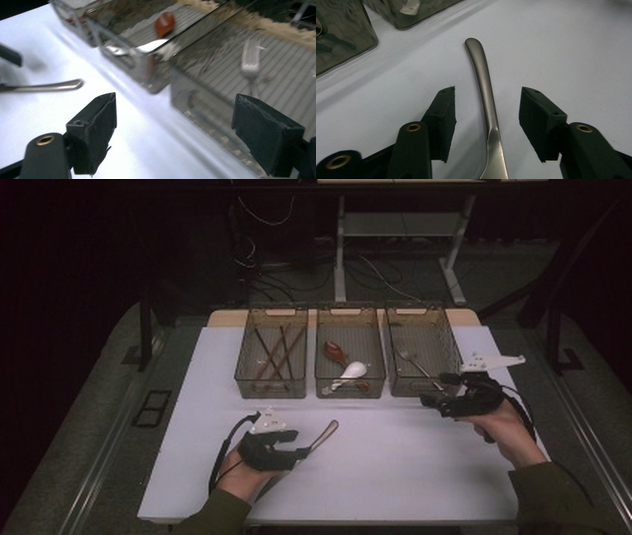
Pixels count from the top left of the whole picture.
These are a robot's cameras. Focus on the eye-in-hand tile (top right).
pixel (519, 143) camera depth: 5.1 inches
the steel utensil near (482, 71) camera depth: 6.2 inches
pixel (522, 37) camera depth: 8.0 inches
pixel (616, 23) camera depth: 10.1 inches
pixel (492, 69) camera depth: 6.6 inches
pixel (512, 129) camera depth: 5.3 inches
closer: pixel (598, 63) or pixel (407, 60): pixel (407, 60)
